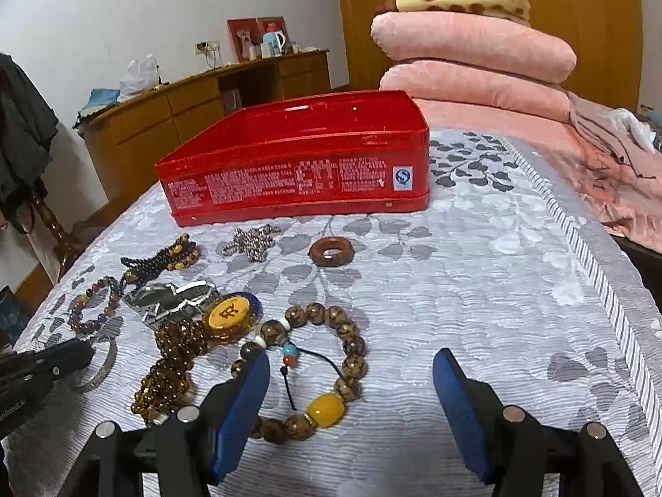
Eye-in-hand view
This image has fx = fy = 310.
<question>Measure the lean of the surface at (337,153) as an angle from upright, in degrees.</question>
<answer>2°.</answer>
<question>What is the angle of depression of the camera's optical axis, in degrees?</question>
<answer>36°.</answer>
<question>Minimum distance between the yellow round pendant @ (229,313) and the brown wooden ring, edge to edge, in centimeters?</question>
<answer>5 cm.</answer>
